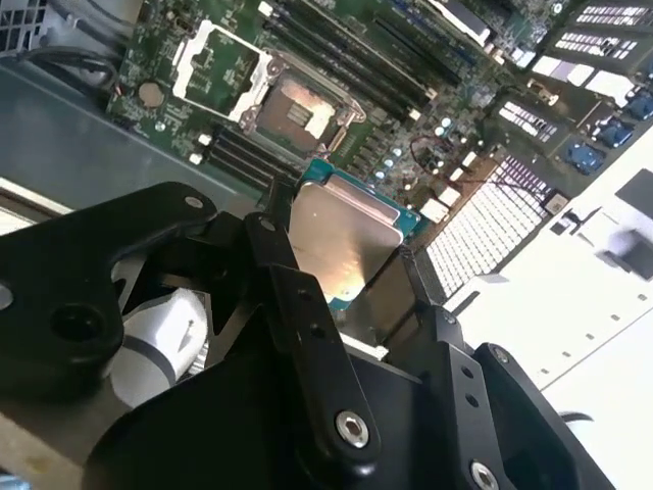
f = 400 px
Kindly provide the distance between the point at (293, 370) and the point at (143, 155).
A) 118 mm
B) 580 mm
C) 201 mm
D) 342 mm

D

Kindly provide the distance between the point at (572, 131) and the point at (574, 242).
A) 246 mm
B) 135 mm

A

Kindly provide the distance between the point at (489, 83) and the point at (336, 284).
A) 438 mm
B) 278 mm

B

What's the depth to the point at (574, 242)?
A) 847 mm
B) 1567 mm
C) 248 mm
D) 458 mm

D

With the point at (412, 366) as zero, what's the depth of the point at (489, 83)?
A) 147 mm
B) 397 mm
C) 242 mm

C

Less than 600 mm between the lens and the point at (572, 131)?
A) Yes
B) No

A

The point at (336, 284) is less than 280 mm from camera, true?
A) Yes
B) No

A

